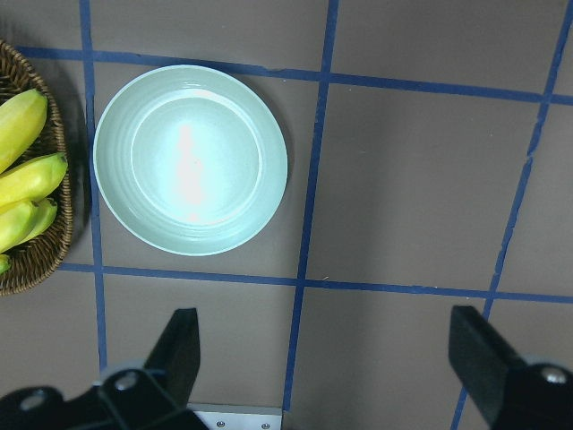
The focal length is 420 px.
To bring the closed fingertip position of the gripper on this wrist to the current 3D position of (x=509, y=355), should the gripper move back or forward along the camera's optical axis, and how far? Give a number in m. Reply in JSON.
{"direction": "back", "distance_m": 0.049}

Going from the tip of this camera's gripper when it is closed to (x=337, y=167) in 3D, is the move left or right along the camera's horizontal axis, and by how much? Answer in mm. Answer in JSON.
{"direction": "right", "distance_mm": 36}

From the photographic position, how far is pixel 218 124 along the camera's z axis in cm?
43.3

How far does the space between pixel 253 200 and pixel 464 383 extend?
34.4cm

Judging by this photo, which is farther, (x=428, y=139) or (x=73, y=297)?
(x=73, y=297)

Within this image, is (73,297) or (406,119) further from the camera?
(73,297)

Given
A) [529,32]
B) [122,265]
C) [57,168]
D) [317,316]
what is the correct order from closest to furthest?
[57,168] < [529,32] < [122,265] < [317,316]

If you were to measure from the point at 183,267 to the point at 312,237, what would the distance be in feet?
0.508

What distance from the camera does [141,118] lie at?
42.4cm

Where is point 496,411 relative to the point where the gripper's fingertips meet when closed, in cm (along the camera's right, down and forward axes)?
(3.3, 0.5, -6.7)

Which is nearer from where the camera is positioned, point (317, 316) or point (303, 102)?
point (303, 102)

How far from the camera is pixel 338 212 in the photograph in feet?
1.563

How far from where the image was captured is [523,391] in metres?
0.094

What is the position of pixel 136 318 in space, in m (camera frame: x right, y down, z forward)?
(-0.191, 0.128, 0.510)

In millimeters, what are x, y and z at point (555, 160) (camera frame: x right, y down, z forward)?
(293, -59, 467)

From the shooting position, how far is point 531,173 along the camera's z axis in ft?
1.544

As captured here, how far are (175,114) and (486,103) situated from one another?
327 mm

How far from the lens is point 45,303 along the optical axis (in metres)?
0.499

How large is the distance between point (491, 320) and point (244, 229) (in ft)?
1.095

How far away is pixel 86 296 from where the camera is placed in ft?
1.633

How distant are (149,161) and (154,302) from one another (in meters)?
0.174

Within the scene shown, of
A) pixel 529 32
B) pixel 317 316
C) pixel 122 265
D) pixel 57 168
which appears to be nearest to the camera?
pixel 57 168

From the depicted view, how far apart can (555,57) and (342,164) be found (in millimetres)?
245

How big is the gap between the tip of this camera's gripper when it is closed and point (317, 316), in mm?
371

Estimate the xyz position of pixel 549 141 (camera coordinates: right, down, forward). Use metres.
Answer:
(0.282, -0.080, 0.460)

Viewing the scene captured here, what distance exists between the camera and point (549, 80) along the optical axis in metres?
0.439

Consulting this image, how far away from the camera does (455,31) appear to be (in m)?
0.420
